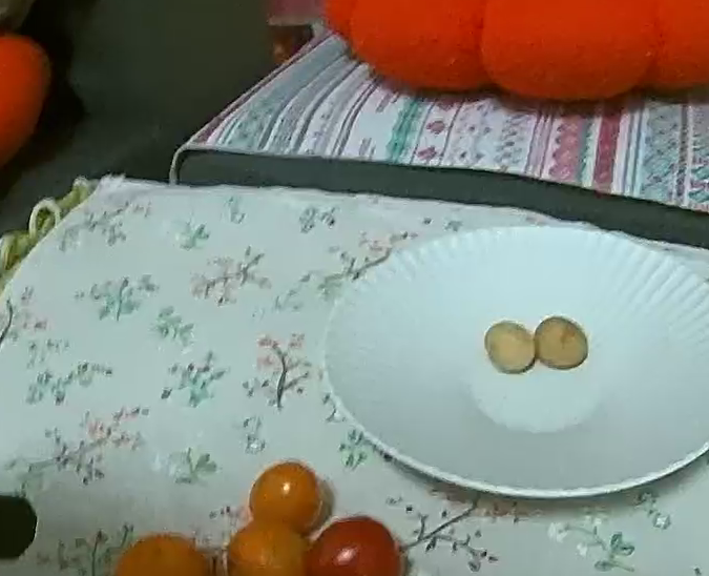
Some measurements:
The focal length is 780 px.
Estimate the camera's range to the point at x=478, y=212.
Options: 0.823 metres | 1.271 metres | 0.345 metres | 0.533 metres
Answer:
0.533 metres
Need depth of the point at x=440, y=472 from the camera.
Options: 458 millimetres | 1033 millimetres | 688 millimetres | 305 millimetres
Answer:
305 millimetres
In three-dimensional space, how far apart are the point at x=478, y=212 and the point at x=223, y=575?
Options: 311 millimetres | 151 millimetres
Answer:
311 millimetres
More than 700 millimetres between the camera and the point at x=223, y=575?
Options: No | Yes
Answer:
No
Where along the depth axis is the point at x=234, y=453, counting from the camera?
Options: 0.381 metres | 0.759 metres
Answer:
0.381 metres
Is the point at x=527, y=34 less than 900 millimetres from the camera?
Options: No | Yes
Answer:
Yes
